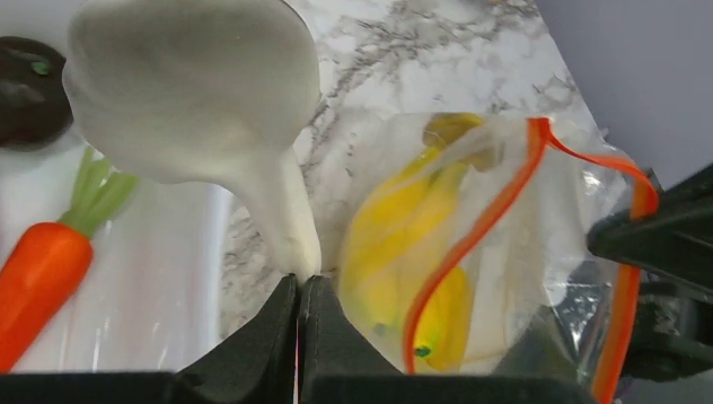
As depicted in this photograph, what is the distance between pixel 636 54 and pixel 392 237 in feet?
1.775

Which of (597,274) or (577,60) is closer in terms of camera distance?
(597,274)

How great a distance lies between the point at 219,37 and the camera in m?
0.101

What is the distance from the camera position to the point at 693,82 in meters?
0.646

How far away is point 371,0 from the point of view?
1.625 ft

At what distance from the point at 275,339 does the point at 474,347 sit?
0.219m

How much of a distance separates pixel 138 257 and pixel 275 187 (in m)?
0.228

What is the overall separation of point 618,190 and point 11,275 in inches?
12.75

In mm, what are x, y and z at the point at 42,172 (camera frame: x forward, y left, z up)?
(297, 199, 19)

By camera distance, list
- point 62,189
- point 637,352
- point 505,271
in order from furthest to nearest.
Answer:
point 637,352 > point 62,189 > point 505,271

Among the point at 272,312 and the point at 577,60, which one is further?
the point at 577,60

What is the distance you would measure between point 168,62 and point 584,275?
234 millimetres

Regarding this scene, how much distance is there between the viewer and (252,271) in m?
0.368

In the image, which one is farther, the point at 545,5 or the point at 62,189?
the point at 545,5

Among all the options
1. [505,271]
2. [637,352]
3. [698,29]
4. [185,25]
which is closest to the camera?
[185,25]

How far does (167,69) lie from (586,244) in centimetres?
22.6

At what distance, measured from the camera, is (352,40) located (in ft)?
1.546

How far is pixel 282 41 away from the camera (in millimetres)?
104

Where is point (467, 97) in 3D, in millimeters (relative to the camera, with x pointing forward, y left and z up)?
(548, -120, 113)

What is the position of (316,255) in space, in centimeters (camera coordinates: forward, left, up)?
(14.8, 1.2, -1.6)

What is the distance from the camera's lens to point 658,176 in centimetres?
73.8

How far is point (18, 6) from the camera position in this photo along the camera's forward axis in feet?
0.824

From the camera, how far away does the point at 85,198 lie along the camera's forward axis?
282 mm
